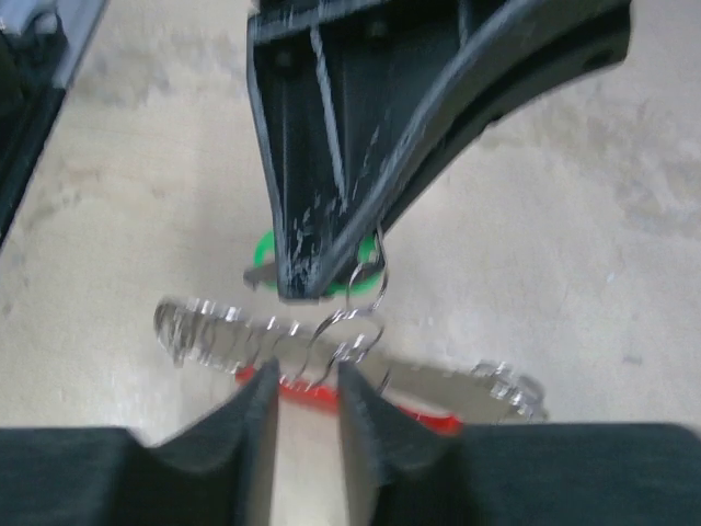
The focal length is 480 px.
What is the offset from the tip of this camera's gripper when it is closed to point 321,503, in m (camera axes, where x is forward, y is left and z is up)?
(0.071, 0.000, -0.073)

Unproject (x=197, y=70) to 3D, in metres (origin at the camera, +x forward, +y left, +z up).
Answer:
(0.400, 0.132, 0.165)

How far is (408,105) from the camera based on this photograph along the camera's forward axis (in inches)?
5.17

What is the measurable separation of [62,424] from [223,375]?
0.274ft

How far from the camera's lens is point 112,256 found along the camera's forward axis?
0.940ft

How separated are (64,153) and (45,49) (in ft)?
0.421

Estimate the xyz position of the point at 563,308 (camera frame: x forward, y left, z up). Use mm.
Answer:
(285, -123, -27)

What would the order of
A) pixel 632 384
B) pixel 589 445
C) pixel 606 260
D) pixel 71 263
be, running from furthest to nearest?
pixel 606 260 > pixel 71 263 > pixel 632 384 > pixel 589 445

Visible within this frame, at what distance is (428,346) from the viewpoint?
0.871 ft

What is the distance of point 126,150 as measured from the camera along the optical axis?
0.341 meters

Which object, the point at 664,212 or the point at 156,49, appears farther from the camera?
the point at 156,49

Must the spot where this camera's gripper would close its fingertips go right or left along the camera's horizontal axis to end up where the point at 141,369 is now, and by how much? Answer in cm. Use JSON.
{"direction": "left", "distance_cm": 9.9}

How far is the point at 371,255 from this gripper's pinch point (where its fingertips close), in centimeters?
4.5

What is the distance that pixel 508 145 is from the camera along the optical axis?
0.364m

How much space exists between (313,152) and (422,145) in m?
0.033

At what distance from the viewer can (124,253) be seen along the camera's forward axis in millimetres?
288

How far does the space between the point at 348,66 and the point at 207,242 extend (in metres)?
0.189

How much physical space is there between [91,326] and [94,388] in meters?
0.039

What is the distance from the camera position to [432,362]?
0.260 m

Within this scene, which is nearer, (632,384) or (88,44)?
(632,384)

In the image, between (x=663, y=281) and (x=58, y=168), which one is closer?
(x=663, y=281)

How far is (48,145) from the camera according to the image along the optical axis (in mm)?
339

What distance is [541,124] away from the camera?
37.9 centimetres

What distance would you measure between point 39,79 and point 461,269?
366 millimetres

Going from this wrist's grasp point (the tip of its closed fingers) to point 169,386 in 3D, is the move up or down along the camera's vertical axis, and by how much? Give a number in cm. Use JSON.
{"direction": "down", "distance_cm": 2.7}

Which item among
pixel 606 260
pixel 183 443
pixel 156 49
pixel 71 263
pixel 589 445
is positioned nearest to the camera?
pixel 589 445

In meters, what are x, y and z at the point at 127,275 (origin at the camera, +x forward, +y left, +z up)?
(0.279, 0.136, -0.008)
